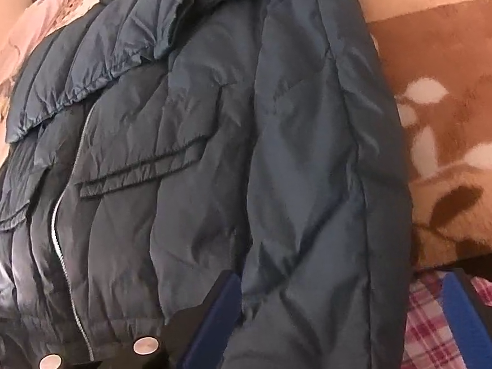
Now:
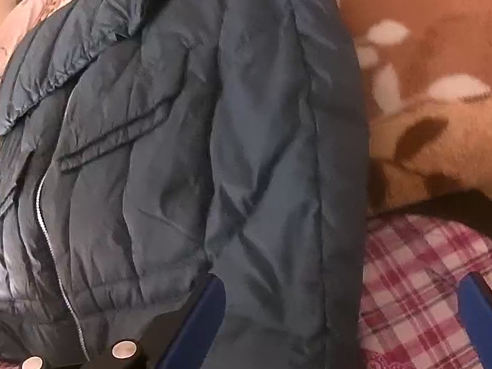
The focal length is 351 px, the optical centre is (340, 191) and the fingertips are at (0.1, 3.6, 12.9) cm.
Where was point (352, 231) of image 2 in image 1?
[397, 303]
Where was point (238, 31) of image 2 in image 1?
[277, 77]
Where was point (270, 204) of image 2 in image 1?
[313, 269]
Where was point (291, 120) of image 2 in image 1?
[338, 187]
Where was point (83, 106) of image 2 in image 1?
[104, 130]
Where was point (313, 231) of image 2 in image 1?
[361, 304]
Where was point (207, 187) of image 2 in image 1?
[243, 240]
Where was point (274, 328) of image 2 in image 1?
out of view
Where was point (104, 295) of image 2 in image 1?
[124, 328]
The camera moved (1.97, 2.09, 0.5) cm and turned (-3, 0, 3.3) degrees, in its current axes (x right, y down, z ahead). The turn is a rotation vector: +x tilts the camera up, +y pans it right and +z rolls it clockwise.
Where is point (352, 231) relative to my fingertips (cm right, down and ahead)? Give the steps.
In image 1: (397, 303)
Lens distortion: small
Without the rotation = (397, 303) rotated by (3, 0, -3.3) degrees = (402, 280)
Parallax in x = 402 - 352 = 50 px
Pixels from centre = 402 - 340 = 62 px
Depth = (focal length * move right - pixels from centre * move ahead) / parallax = (351 * 1.97 - 62 * 0.5) / 50 = (691.47 - 31) / 50 = 660.47 / 50 = 13.2 cm
Right of the camera = (x - centre x) * depth / focal length = (352 - 340) * 13.2 / 351 = 0.5 cm
Down from the camera = (y - centre y) * depth / focal length = (231 - 191) * 13.2 / 351 = 1.5 cm
Offset = (right, down, depth) - fingertips = (0.5, 1.5, 13.2) - (0.1, 3.6, 12.9) = (0.4, -2.1, 0.3) cm
Between the fingers? no
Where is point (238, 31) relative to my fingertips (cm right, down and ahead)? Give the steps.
In image 1: (277, 77)
Lens distortion: too large to triangulate
Depth by eye ≈ 19.7 cm
Right of the camera ≈ -6.4 cm
Down from the camera ≈ -10.0 cm
Offset = (right, down, depth) - fingertips = (-6.4, -10.0, 19.7) - (0.1, 3.6, 12.9) = (-6.5, -13.6, 6.8) cm
Between the fingers? no
